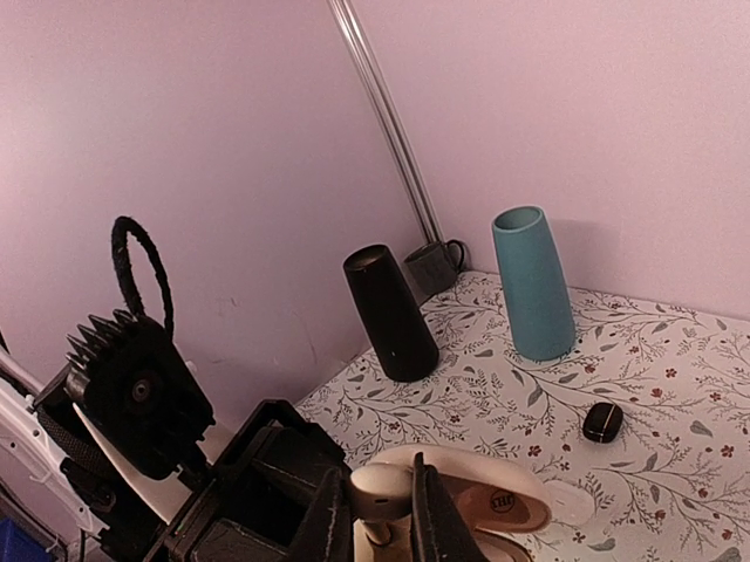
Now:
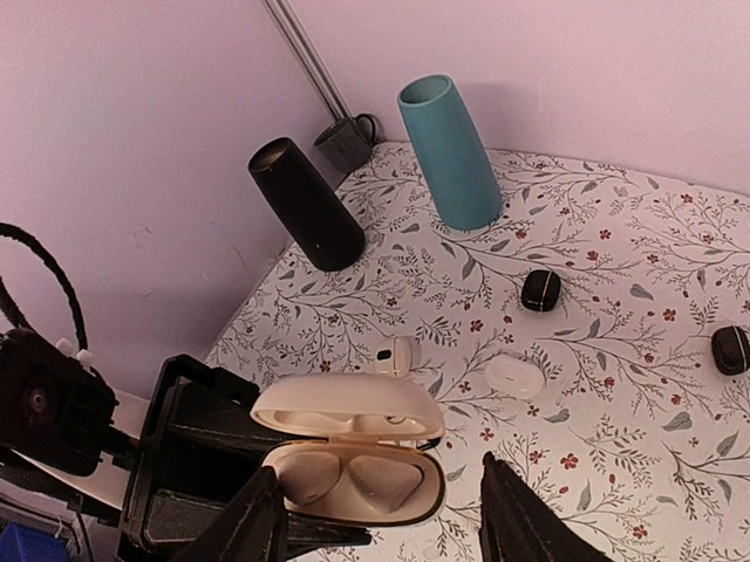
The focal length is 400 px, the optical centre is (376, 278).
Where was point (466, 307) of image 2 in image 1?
[528, 432]
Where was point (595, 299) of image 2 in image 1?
[655, 434]
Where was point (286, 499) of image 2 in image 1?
moved
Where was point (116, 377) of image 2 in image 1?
hidden
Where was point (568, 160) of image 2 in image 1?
[643, 302]
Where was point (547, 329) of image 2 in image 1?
[604, 460]
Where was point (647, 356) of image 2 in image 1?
[701, 491]
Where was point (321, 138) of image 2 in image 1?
[412, 257]
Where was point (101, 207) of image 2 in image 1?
[195, 267]
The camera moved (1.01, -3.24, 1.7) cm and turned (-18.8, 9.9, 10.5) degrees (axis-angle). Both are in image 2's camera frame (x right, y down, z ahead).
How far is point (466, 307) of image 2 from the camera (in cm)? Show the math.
Same point in image 1: (528, 432)
Lens distortion: too large to triangulate
Depth ~ 49.2 cm
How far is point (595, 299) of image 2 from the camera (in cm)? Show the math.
Same point in image 1: (655, 434)
Lens distortion: too large to triangulate
Depth ~ 42.1 cm
